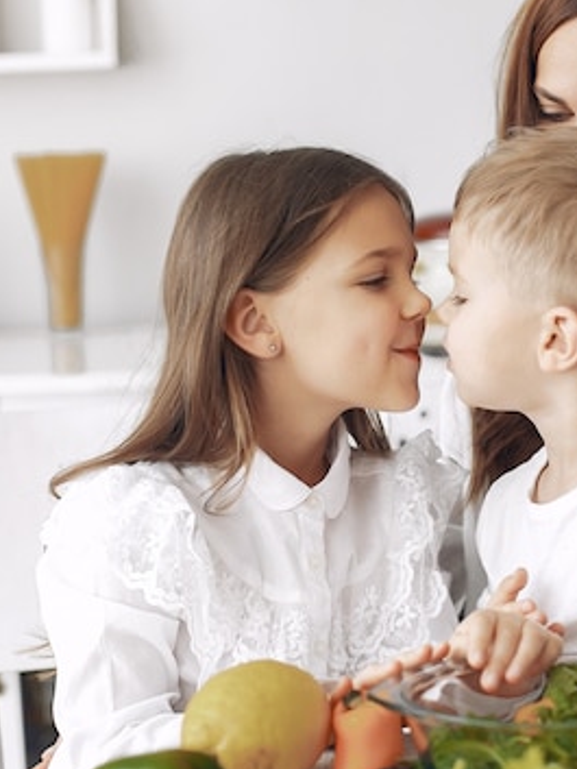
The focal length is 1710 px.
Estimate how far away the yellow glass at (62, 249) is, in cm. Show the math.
Endpoints: (60, 152), (65, 333)
True size: about 29.7 cm
Size in pixels = sqrt((65 - 60)^2 + (333 - 152)^2) = 181 px
Depth = focal length * true size / size in pixels = 1710 * 29.7 / 181 = 280.6 cm
